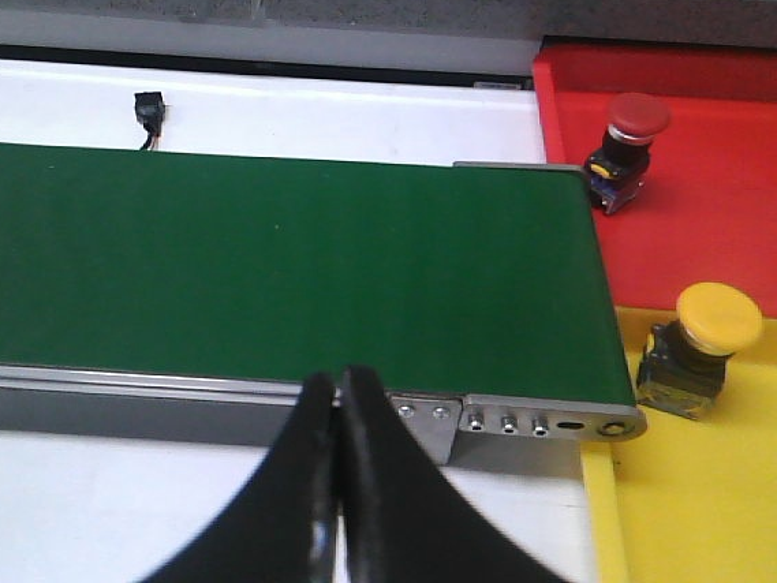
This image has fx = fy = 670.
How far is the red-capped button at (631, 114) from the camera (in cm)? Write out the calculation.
True size ≈ 3.6 cm
Endpoints: (608, 114), (669, 114)
Size in the image = 669 - 608 = 61 px
Distance from the camera = focal length · true size / size in the image = 670 · 3.6 / 61 = 39.5 cm
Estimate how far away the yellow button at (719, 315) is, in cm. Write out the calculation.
True size ≈ 3.5 cm
Endpoints: (703, 283), (737, 350)
Size in the image = √((737 - 703)² + (350 - 283)²) = 75 px
Distance from the camera = focal length · true size / size in the image = 670 · 3.5 / 75 = 31.3 cm
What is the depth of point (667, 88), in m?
0.537
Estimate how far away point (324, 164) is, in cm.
39.8
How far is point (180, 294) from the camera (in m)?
0.339
